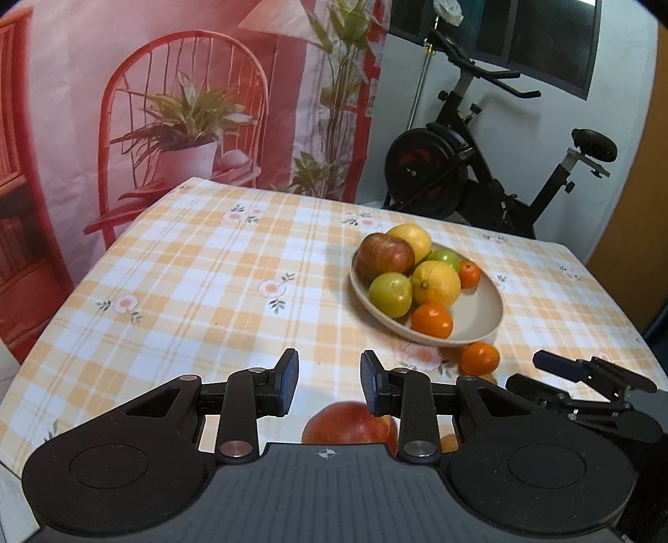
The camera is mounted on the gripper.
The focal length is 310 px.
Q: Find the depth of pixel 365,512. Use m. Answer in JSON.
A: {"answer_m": 0.043}
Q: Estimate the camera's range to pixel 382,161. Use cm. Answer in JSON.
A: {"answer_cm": 165.4}
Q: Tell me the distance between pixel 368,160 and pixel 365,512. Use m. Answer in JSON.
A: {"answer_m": 1.731}
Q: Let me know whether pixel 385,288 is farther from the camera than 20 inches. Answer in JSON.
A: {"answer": false}
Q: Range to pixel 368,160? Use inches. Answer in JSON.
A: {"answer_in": 63.3}
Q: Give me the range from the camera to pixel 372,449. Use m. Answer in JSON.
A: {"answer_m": 0.060}
